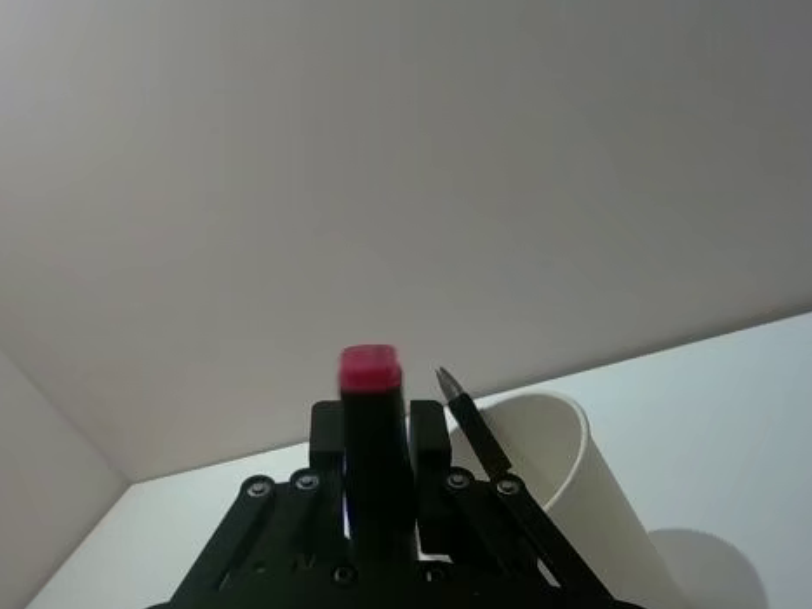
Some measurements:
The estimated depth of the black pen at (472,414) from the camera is 31.4 centimeters.
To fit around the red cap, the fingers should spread 1.3 centimeters.
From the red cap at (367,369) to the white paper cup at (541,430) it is 18.8 centimeters.
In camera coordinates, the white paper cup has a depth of 30.7 centimeters.
